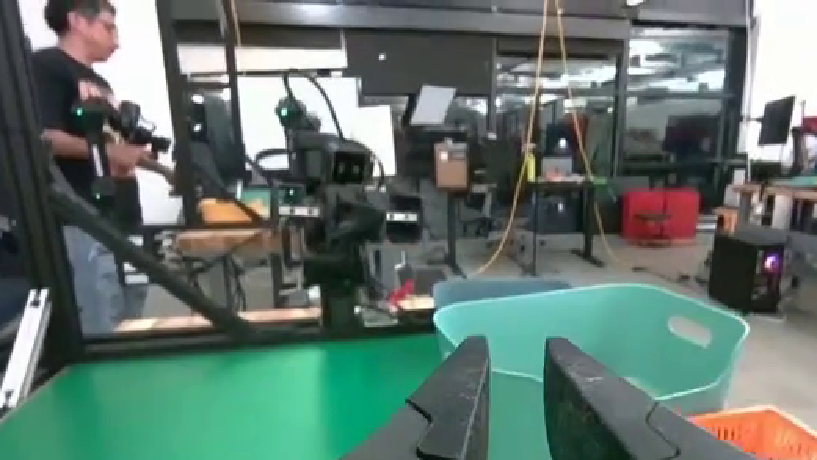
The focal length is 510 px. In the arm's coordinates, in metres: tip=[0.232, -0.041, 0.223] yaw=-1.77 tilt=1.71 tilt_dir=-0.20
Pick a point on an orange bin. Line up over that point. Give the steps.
Orange bin: pixel (759, 429)
Going straight down, the gripper lands: below the image
Offset right in the image ≈ 0.236 m
Offset up in the image ≈ 0.299 m
Image right, in the arm's axes = (cos(yaw), sin(yaw)) = (cos(-1.77), sin(-1.77)) = (-0.198, -0.980)
Image up, in the arm's axes = (-sin(yaw), cos(yaw)) = (0.980, -0.198)
Move = offset right × image right + offset up × image up = 0.236 × (-0.198, -0.980) + 0.299 × (0.980, -0.198) = (0.246, -0.290) m
Goal = tip + move = (0.232, -0.041) + (0.246, -0.290) = (0.478, -0.331) m
Length of the move = √(0.246² + (-0.290)²) = 0.380 m
Lined up to begin with (within 0.02 m)? 0.380 ≥ 0.02, so no
